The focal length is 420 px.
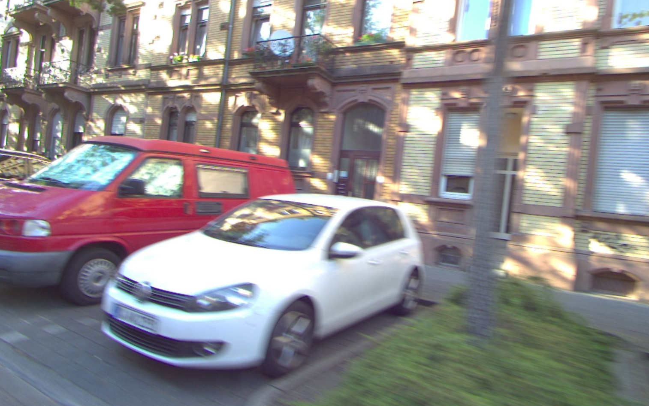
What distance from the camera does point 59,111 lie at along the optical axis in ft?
69.8

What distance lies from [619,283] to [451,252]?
347 cm

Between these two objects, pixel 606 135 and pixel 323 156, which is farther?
pixel 323 156

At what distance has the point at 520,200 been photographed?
29.5 feet

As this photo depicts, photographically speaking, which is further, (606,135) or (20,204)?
(606,135)

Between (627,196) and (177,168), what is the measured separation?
8465 millimetres

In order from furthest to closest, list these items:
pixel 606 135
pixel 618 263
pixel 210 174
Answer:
pixel 606 135 → pixel 618 263 → pixel 210 174

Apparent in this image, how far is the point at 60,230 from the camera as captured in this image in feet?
15.3

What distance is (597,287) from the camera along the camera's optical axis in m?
8.32

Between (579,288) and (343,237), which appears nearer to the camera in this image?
(343,237)

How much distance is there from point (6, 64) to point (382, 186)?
24129 millimetres

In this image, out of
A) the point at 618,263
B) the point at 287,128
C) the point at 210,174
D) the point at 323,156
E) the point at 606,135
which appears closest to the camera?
the point at 210,174

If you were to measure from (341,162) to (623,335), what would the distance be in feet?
27.7

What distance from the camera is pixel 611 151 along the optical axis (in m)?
8.41

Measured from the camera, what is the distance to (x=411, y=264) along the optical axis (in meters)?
5.46

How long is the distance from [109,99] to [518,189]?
16595mm

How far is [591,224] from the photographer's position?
8.33m

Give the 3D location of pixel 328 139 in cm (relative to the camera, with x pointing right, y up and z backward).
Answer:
(13, 174, -1219)

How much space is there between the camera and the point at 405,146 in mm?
10677

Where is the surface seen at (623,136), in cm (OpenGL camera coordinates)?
(619, 134, -832)

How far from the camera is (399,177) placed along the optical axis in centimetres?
1073

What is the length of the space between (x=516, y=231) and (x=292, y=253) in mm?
6811

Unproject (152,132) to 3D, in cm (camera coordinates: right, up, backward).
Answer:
(-641, 253, -1658)
